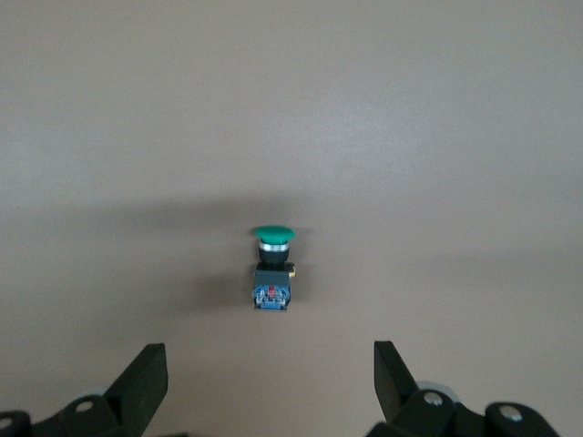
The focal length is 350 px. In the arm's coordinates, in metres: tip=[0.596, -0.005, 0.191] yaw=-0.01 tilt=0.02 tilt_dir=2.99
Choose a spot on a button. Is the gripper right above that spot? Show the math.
Button: at (274, 268)
Going straight down, the gripper lands at: (284, 262)
Gap right in the picture ≈ -0.009 m
Gap up in the picture ≈ -0.005 m
Picture right, in the arm's axes = (cos(yaw), sin(yaw)) = (cos(-0.01), sin(-0.01)) = (1.000, -0.010)
Picture up, in the arm's axes = (-sin(yaw), cos(yaw)) = (0.010, 1.000)
Move = gap right · picture right + gap up · picture up = -0.009 · (1.000, -0.010) + (-0.005) · (0.010, 1.000) = (-0.009, -0.005) m
New position = tip + move = (0.596, -0.005) + (-0.009, -0.005) = (0.587, -0.010) m
Length of the move = √((-0.009)² + (-0.005)²) = 0.010 m
Lined up (within 0.02 m)? 0.010 < 0.02, so yes
